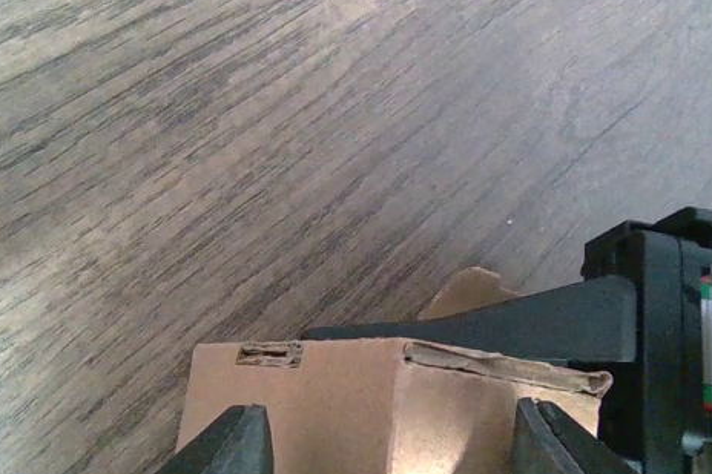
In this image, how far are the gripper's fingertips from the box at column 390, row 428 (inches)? The box at column 390, row 428 is located 0.6 inches from the end effector's fingertips.
